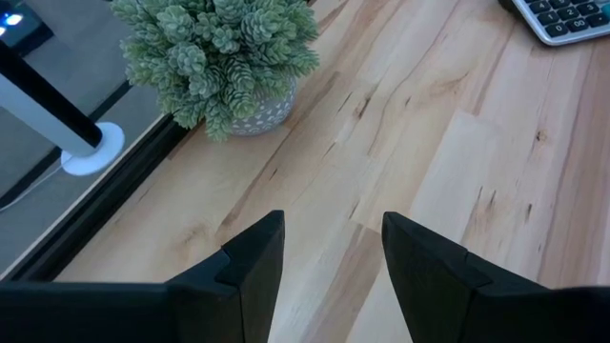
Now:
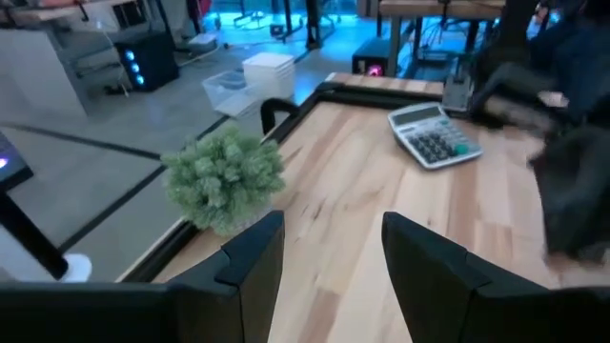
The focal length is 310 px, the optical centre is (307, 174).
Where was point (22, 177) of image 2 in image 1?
[41, 38]
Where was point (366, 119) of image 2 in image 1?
out of view
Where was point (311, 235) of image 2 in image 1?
[351, 142]
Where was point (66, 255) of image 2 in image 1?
[98, 123]
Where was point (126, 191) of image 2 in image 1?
hidden
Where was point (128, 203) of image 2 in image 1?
hidden
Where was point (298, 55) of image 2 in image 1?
out of view
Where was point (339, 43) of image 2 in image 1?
out of view
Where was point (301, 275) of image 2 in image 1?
[334, 203]
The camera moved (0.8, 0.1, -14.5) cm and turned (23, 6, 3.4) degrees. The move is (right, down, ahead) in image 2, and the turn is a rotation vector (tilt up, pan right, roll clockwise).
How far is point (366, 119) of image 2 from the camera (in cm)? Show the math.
Match in image 1: out of view, so can't triangulate
Depth: about 68.5 cm
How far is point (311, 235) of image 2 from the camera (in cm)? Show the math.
Match in image 1: (351, 142)
Lens distortion: small
Without the rotation = (351, 142) rotated by (-23, -6, -3.4) degrees = (321, 267)
Parallax in y = 267 - 235 = 32 px
Pixels from centre = 267 - 174 = 93 px
Depth = (focal length * move down - pixels from centre * move ahead) / parallax = (310 * 0.1 - 93 * (-14.5)) / 32 = (31 - (-1348.5)) / 32 = 1379.5 / 32 = 43.1 cm
